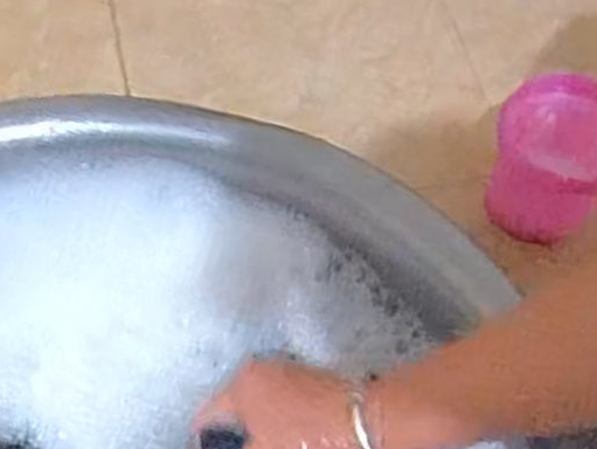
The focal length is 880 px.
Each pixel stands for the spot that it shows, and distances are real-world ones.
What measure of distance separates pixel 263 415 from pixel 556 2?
1.884 feet

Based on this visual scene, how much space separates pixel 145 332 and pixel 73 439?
0.076 meters

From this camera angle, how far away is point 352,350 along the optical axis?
0.534m

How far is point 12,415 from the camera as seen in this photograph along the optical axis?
49.3cm

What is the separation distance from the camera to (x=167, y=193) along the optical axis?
0.557 metres

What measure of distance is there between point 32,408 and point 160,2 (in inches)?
17.40

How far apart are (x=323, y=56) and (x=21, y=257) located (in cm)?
35.2

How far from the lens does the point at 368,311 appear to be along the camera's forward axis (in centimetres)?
54.2

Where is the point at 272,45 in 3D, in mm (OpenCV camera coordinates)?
(-23, -159, 786)

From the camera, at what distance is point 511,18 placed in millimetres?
817

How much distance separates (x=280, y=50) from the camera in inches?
30.83

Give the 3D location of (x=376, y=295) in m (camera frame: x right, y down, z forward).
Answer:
(0.048, 0.044, 0.546)

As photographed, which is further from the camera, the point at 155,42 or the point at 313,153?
the point at 155,42

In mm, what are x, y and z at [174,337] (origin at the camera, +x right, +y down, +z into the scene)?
(-75, 69, 529)

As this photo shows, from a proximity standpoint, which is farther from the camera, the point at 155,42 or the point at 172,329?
the point at 155,42

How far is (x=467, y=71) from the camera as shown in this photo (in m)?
0.778

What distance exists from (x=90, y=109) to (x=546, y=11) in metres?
0.464

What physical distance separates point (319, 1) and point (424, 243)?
36.5 cm

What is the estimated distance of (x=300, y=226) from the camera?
553 mm

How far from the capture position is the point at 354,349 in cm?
53.4

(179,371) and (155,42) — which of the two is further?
(155,42)
